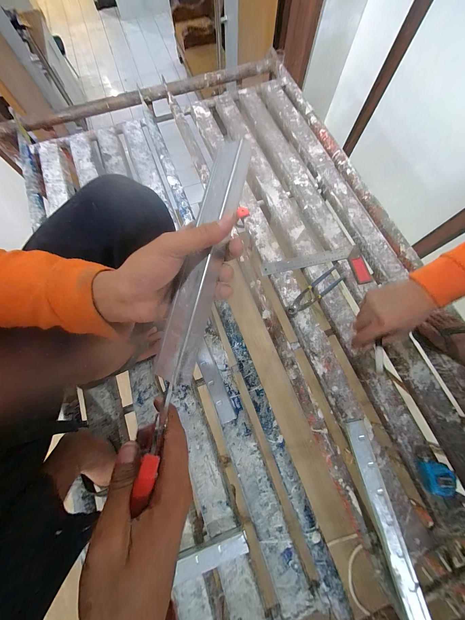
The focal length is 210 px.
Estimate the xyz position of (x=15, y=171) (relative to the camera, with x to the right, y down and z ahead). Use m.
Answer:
(-1.322, -0.844, 1.304)

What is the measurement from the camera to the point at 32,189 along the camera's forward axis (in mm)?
712

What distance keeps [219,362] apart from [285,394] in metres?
1.73

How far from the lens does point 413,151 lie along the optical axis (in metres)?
1.39

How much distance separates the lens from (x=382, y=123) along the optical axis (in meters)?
1.34

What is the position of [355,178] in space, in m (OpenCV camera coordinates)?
(0.430, -0.462, 0.749)

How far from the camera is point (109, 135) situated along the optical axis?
78.0 cm

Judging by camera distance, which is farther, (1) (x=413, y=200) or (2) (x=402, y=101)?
(1) (x=413, y=200)

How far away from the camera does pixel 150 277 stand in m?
0.19

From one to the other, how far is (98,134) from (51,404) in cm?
90.9

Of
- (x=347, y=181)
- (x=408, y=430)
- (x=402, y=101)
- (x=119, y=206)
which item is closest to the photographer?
(x=119, y=206)

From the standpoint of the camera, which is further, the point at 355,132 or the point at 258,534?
the point at 355,132

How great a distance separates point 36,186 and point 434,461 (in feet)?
4.54

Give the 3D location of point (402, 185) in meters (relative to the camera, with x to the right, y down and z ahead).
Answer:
(1.186, -0.867, 1.489)

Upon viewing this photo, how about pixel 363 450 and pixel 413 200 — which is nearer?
pixel 363 450

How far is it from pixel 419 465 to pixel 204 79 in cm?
149.5

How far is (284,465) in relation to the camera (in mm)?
500

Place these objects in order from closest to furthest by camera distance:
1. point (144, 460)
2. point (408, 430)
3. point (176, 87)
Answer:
point (144, 460) < point (408, 430) < point (176, 87)

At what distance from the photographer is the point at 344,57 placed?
1.52 metres

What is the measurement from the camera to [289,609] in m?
0.43

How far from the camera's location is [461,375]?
54.4cm

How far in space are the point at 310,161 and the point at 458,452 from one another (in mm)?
946

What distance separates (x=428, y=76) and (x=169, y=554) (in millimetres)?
2169
